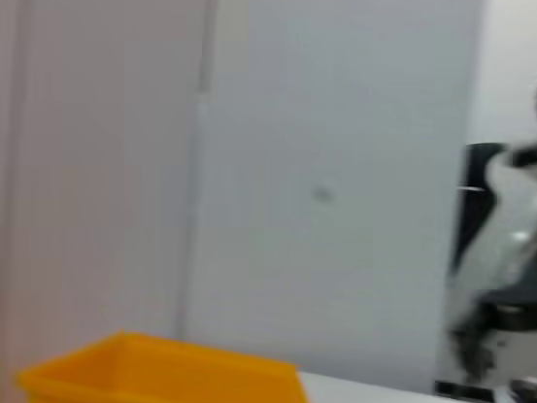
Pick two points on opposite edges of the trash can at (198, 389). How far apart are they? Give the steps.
Physical size ≈ 22.6 cm
Edge pixels: (25, 389), (302, 389)
Apparent size = 302 - 25 = 277 px
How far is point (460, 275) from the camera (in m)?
2.508
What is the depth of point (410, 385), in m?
0.900
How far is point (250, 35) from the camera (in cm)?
87.1
